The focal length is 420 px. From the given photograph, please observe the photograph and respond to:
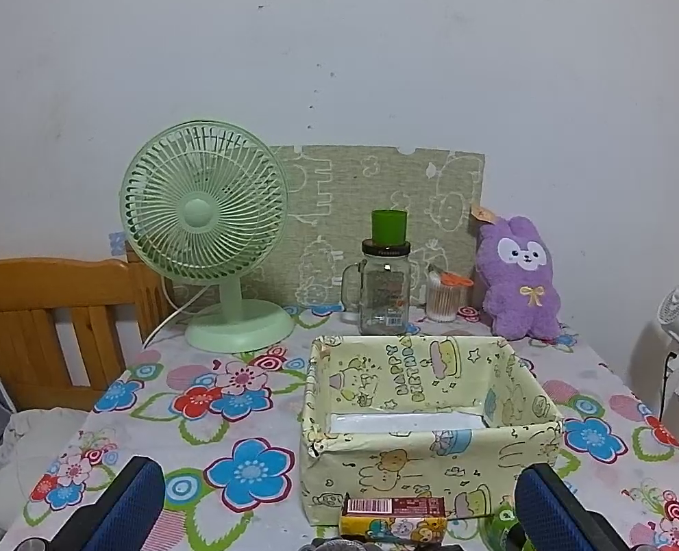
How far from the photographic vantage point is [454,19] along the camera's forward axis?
24.23 inches

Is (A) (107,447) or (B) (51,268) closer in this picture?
(A) (107,447)

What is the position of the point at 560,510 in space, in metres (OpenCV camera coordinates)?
(0.050, 0.051, 0.074)

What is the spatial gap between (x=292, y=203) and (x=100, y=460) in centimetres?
50.5

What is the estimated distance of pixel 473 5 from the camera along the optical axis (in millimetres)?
604

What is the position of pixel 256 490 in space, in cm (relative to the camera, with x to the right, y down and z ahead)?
(-7.3, 18.5, 32.8)

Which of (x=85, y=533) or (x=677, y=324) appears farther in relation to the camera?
(x=677, y=324)

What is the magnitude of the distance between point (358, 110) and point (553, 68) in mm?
373

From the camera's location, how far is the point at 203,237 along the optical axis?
0.492m

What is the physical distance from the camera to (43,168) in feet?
2.182

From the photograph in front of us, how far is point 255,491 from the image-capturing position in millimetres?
326

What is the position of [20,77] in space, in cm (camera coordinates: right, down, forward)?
(-63.2, -43.4, 60.3)

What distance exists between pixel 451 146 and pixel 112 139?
596mm

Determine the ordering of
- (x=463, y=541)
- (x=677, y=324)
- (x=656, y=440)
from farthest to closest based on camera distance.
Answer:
(x=677, y=324), (x=656, y=440), (x=463, y=541)

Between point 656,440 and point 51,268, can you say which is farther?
point 51,268

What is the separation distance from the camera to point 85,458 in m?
0.342

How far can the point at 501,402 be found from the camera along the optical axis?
1.204 ft

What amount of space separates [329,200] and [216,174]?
271 mm

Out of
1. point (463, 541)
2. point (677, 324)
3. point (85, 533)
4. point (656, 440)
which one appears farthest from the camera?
point (677, 324)

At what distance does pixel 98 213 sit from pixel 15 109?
0.321 meters

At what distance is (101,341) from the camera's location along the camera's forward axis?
0.742 m

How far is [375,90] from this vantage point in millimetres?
658

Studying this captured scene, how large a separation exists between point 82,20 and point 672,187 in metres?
1.227
